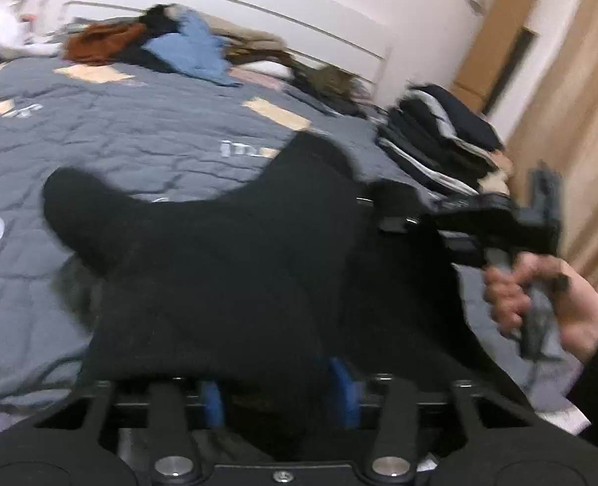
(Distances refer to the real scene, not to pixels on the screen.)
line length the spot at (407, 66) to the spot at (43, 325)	7.3 feet
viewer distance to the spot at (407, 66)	6.5 feet
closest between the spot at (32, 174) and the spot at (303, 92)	The spot at (32, 174)
